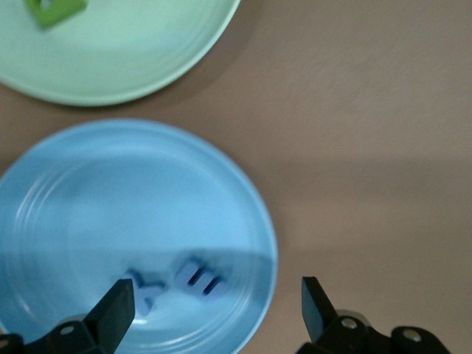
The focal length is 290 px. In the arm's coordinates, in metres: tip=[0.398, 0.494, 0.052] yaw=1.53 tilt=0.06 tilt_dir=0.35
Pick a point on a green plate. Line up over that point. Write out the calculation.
Green plate: pixel (119, 51)
Where the gripper would land: (220, 247)
Offset right in the picture ≈ -0.065 m
Offset up in the picture ≈ 0.138 m
Picture right, in the arm's axes = (cos(yaw), sin(yaw)) = (cos(1.53), sin(1.53)) = (0.041, 0.999)
Picture up, in the arm's axes = (-sin(yaw), cos(yaw)) = (-0.999, 0.041)
Move = offset right × picture right + offset up × picture up = -0.065 × (0.041, 0.999) + 0.138 × (-0.999, 0.041) = (-0.141, -0.059) m
Target = tip + move = (0.398, 0.494) + (-0.141, -0.059) = (0.257, 0.435) m
Length of the move = √((-0.141)² + (-0.059)²) = 0.153 m
Lined up before moving (within 0.02 m)? 0.153 ≥ 0.02, so no
